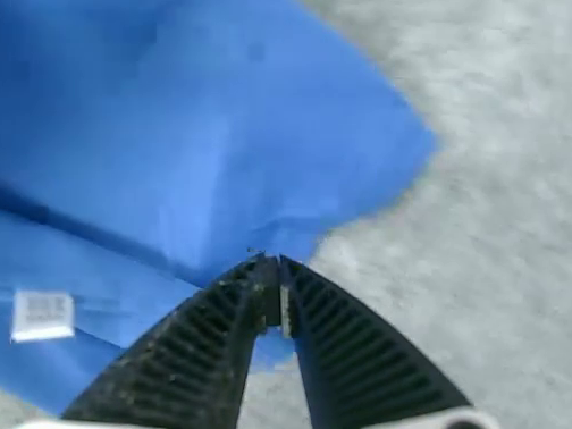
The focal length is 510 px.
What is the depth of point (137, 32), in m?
0.17
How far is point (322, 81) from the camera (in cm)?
18.1
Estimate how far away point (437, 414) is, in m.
0.08
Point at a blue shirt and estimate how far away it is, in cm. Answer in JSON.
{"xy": [149, 126], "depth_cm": 17.6}
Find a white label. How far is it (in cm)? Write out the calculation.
Location: (41, 313)
Endpoints: (13, 316), (74, 316)
Size in the image = 74 - 13 = 61 px
Actual size ≈ 2.1 cm
Depth = focal length * actual size / size in the image = 510 * 2.1 / 61 = 17.6 cm
